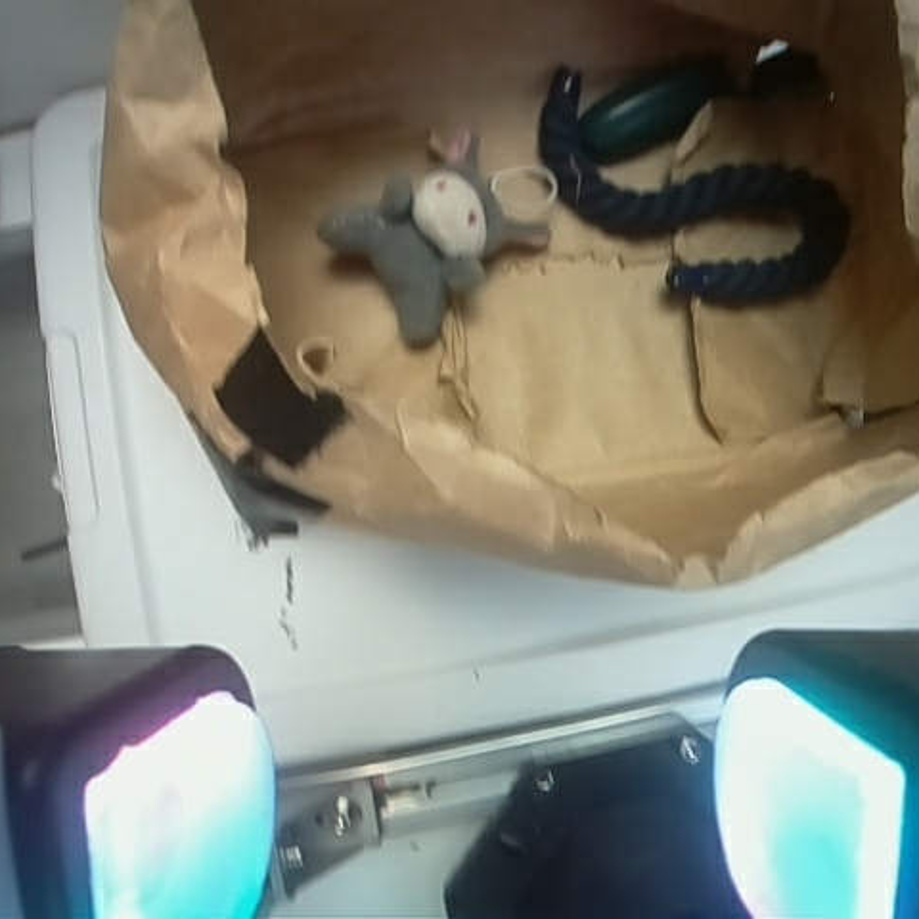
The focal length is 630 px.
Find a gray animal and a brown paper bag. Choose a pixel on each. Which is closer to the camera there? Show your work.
Gray animal: pixel (431, 230), depth ≈ 22.9 cm
Brown paper bag: pixel (592, 425), depth ≈ 27.0 cm
Depths: 22.9 < 27.0
Closer: gray animal
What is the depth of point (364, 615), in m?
0.258
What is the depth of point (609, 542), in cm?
13.5
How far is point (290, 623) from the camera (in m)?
0.257
